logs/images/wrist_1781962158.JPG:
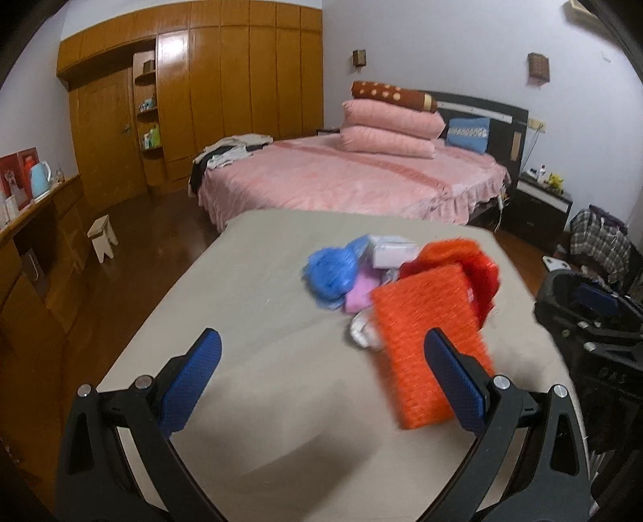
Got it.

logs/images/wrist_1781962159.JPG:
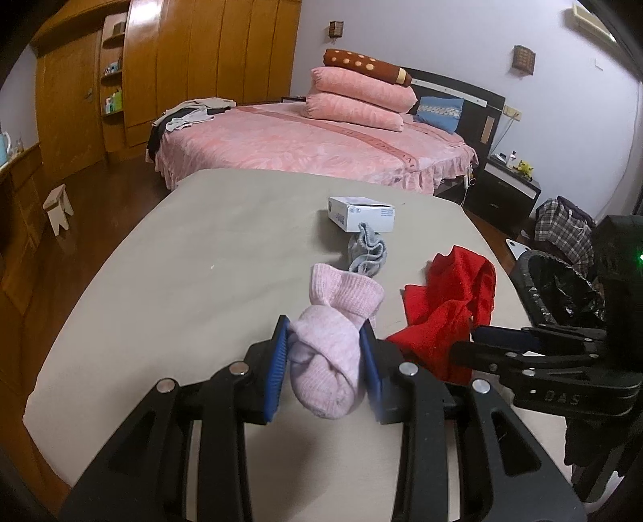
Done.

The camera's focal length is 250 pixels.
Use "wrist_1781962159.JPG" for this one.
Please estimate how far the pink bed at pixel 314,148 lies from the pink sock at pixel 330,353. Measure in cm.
80.7 centimeters
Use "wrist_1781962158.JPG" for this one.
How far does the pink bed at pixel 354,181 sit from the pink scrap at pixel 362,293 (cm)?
My estimate is 70.0 centimeters.
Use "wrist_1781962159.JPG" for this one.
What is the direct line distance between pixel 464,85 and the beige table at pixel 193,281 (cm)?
The distance is about 241.6 centimeters.
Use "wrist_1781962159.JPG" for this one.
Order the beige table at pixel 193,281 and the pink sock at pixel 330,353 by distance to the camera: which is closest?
The pink sock is the nearer one.
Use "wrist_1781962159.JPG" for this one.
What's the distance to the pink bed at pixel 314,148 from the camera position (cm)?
About 77.5 centimeters from the camera.
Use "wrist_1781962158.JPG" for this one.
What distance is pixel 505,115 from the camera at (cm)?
The camera is 137.4 centimeters from pixel 505,115.
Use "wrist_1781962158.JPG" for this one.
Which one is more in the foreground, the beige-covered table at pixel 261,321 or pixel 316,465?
It's pixel 316,465.
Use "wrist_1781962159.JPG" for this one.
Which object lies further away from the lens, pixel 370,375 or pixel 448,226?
Pixel 448,226.
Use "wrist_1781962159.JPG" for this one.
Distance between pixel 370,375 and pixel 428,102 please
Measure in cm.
Close to 232.0 centimeters.
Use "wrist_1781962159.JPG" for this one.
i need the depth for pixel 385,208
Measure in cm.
Maybe 25.5 centimeters.
